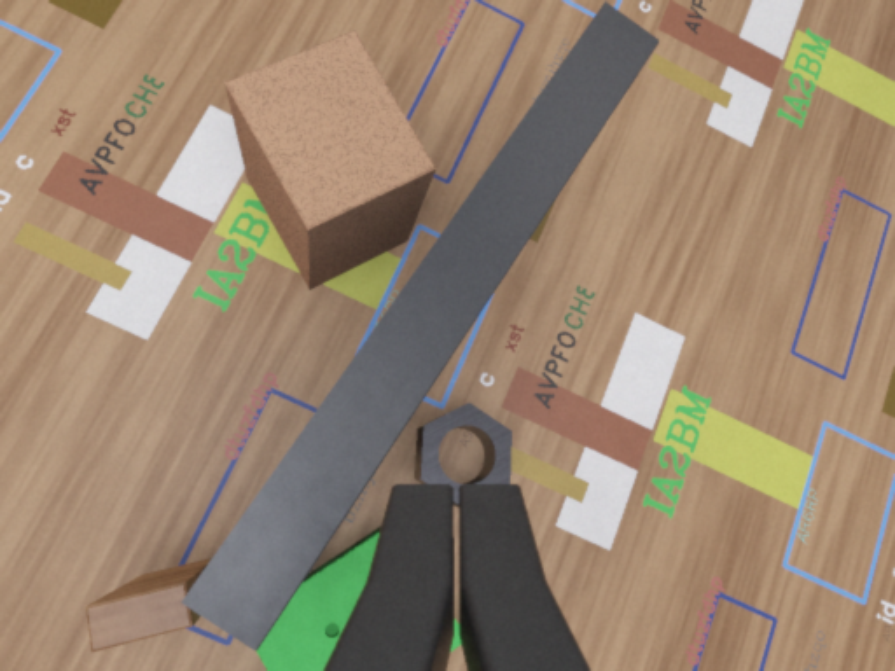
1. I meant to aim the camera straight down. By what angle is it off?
15 deg
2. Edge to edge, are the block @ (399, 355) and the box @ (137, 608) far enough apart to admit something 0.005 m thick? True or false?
True
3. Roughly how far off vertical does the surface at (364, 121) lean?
90 deg
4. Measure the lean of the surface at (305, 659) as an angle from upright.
90 deg
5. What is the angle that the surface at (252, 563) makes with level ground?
0 deg
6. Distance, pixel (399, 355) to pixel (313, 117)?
0.110 m
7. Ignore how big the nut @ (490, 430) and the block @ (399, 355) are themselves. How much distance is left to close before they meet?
0.014 m
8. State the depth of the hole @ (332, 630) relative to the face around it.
0.005 m
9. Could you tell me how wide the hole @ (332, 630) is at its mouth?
0.006 m
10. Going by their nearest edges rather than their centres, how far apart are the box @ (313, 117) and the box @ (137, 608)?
0.120 m
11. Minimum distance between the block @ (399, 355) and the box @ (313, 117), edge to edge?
0.018 m
